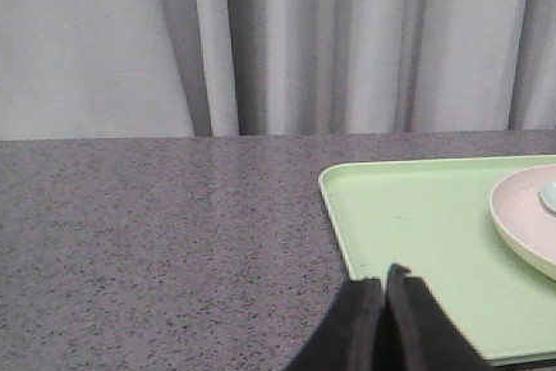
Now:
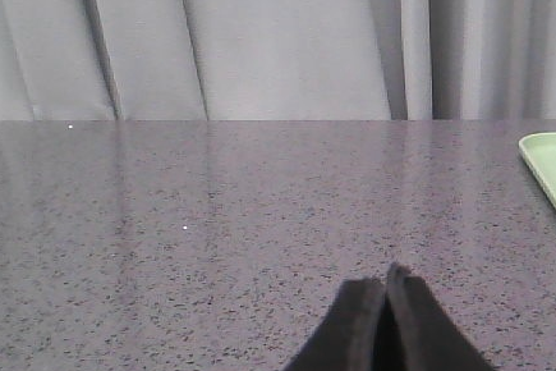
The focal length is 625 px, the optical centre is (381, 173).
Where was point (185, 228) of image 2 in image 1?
out of view
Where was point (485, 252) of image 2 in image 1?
[276, 326]
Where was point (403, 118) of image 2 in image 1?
[207, 133]
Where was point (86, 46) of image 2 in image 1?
out of view
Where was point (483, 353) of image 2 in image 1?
out of view
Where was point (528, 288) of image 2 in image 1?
hidden
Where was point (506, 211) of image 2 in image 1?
[301, 267]
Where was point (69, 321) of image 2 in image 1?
out of view
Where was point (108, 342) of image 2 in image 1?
out of view
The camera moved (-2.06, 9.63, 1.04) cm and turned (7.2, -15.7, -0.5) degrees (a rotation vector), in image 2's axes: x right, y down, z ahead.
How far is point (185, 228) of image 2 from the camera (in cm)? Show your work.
In image 1: out of view, so can't triangulate
Depth ≈ 40.6 cm
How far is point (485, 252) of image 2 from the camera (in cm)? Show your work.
In image 1: (276, 326)
Lens distortion: small
Without the rotation = (276, 326) rotated by (-7.2, 15.7, 0.5) degrees = (446, 411)
Parallax in y = 411 − 252 = 159 px
Pixels from centre = 411 − 173 = 238 px
Depth = (focal length × move down − pixels from centre × move ahead) / parallax = (625 × 9.63 − 238 × 1.04) / 159 = (6018.75 − 247.52) / 159 = 5771.23 / 159 = 36.3 cm
